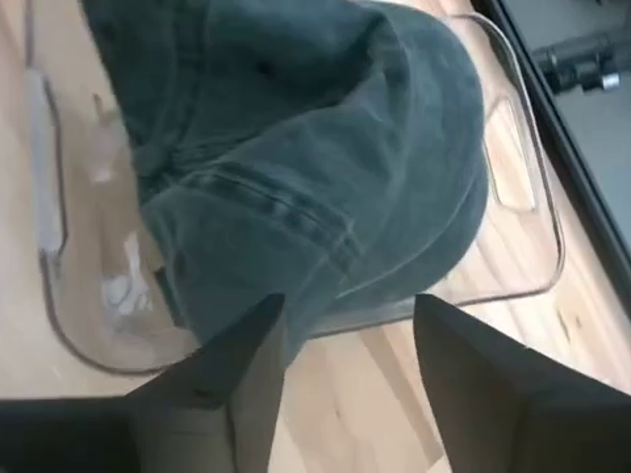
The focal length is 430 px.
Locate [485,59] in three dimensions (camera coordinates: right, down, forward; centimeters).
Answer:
(16.4, -17.1, 41.2)

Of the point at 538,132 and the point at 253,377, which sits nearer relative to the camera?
the point at 253,377

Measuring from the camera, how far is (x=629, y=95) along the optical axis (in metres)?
2.071

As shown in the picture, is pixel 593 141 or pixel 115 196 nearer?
pixel 115 196

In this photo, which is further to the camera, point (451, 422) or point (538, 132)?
point (538, 132)

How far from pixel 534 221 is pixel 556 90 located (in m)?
1.063

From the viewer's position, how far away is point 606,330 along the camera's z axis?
399 mm

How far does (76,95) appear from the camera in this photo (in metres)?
0.260

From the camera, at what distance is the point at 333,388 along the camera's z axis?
28.6cm

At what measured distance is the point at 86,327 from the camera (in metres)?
0.238

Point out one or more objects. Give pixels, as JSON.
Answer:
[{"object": "hat", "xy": [305, 171]}]

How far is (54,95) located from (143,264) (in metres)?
0.115

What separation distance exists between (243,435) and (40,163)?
243 mm

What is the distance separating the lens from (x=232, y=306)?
164 millimetres

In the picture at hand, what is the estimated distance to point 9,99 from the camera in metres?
0.246

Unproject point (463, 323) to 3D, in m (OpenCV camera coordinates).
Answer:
(0.030, 0.018, 0.087)

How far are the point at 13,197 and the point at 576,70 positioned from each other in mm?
1411

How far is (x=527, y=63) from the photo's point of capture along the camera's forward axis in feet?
1.360
